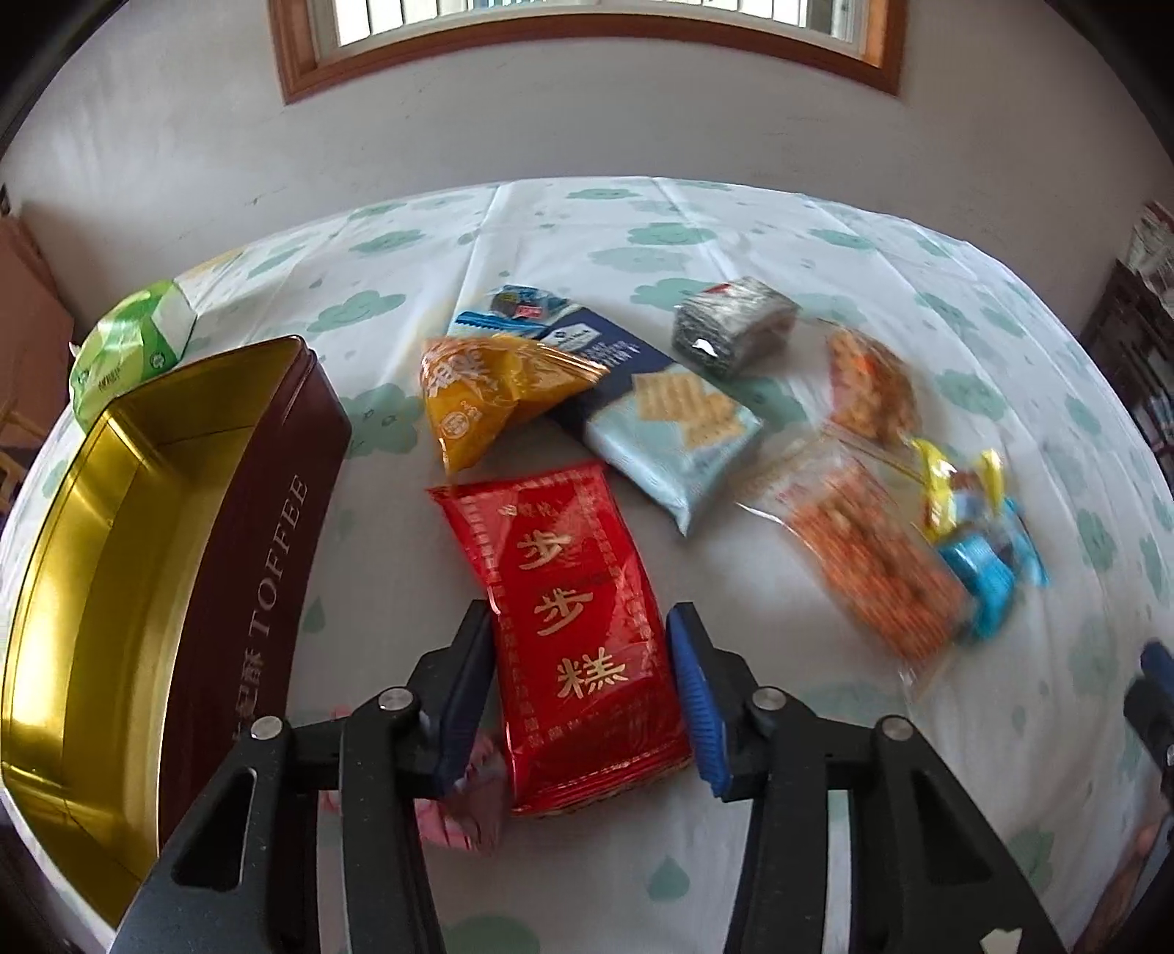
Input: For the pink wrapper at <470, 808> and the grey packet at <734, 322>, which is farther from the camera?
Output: Checking the pink wrapper at <470, 808> against the grey packet at <734, 322>, the farther from the camera turns out to be the grey packet.
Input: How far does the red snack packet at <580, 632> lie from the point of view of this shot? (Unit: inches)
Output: The camera is separated from the red snack packet at <580, 632> by 4.1 in.
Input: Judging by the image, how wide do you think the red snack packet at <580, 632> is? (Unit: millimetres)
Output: The breadth of the red snack packet at <580, 632> is about 41 mm.
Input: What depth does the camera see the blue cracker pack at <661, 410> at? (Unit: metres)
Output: The distance between the lens and the blue cracker pack at <661, 410> is 0.164 m.
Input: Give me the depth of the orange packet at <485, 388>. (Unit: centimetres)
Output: Along the camera's viewing axis, the orange packet at <485, 388> is 14.9 cm out.
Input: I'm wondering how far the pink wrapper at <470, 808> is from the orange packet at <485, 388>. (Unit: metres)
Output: The distance from the orange packet at <485, 388> to the pink wrapper at <470, 808> is 0.127 m.
